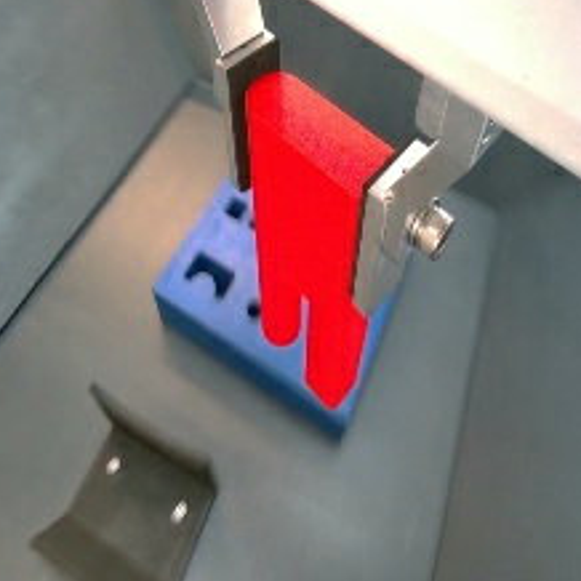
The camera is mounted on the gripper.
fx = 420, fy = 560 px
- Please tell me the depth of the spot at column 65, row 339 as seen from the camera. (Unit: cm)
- 46.6 centimetres
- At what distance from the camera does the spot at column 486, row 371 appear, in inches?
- 17.8 inches
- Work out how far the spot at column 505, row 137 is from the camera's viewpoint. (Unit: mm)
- 532 millimetres
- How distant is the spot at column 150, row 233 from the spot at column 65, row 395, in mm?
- 181 millimetres
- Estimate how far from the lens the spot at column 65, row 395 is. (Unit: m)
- 0.438 metres
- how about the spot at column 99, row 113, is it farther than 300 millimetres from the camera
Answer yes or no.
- yes
